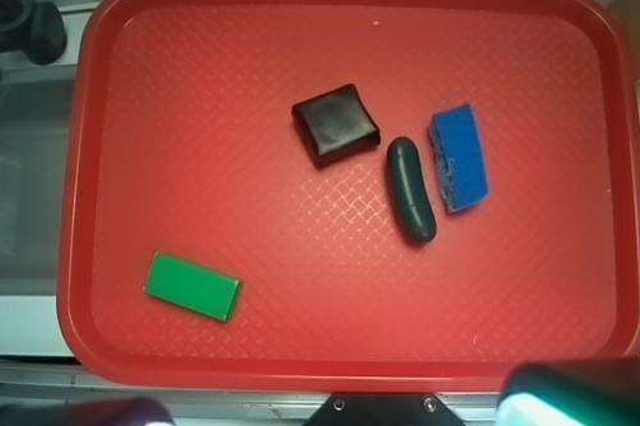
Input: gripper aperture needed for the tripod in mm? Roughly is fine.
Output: Can't see any tripod
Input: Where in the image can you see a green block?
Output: (191, 285)
